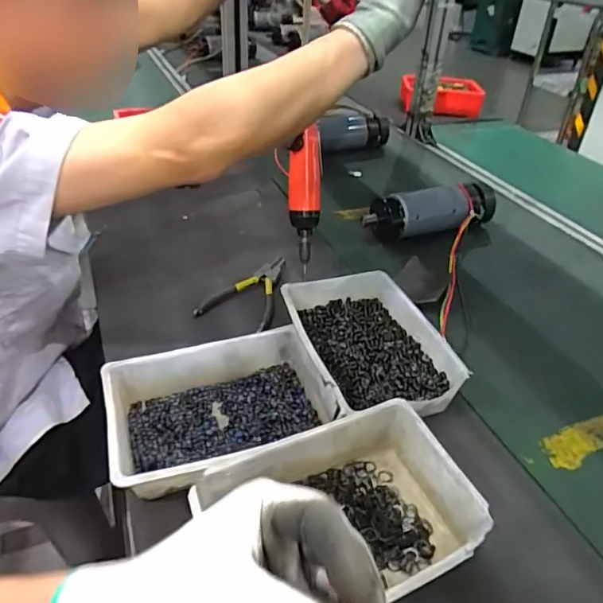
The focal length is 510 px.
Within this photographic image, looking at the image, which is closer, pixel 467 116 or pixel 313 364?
pixel 313 364

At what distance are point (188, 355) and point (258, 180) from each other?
53.3 cm

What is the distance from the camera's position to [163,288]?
694 millimetres

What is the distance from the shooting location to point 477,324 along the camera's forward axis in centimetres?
66.8

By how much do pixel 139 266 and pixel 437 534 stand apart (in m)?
0.53

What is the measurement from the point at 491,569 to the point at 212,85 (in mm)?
466

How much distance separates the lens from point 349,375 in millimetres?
553

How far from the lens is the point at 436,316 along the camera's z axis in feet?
2.18

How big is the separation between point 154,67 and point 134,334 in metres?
1.36

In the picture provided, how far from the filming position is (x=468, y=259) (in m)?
0.81

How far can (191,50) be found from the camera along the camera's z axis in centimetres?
193.4

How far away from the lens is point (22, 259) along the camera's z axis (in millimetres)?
483

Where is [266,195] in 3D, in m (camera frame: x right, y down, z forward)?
(-0.065, -0.198, 0.952)

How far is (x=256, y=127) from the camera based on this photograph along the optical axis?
441 millimetres

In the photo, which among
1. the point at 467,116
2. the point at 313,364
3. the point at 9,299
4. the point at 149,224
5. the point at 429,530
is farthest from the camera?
the point at 467,116

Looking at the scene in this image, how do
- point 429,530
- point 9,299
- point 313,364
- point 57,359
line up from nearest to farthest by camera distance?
1. point 429,530
2. point 313,364
3. point 9,299
4. point 57,359

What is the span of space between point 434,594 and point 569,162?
4.086ft

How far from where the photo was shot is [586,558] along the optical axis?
1.369 ft

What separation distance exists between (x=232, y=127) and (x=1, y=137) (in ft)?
0.65

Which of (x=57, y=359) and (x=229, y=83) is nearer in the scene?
(x=229, y=83)

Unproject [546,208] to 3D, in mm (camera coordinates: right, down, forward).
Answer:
(471, -178, 979)

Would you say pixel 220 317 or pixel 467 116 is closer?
pixel 220 317

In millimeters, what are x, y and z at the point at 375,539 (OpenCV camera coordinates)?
(60, 193, 414)
